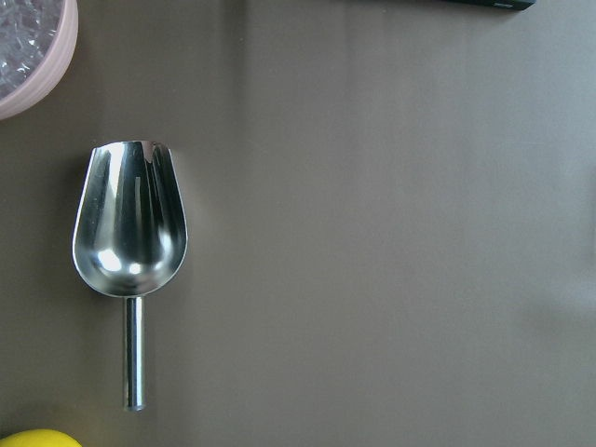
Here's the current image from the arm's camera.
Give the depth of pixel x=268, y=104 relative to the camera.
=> Judging by eye, pixel x=268, y=104 is 0.430 m from the camera.
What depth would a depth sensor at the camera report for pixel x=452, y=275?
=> The distance between the camera and pixel x=452, y=275 comes out to 0.450 m.
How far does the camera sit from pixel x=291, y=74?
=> Relative to the camera, pixel x=291, y=74 sits at a depth of 0.432 m.
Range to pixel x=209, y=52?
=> The camera is separated from pixel x=209, y=52 by 0.424 m.
